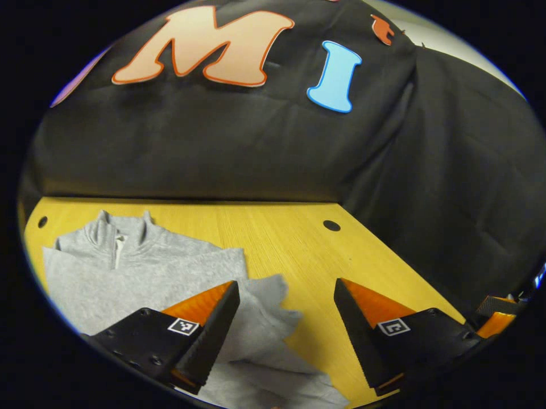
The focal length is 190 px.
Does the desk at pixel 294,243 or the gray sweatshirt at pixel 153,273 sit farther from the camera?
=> The desk
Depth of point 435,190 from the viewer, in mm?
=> About 382 millimetres
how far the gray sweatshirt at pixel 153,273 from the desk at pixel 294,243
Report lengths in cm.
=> About 29 centimetres
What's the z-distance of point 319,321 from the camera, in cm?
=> About 22 centimetres
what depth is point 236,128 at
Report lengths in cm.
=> About 35 centimetres
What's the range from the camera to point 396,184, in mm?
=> About 514 millimetres
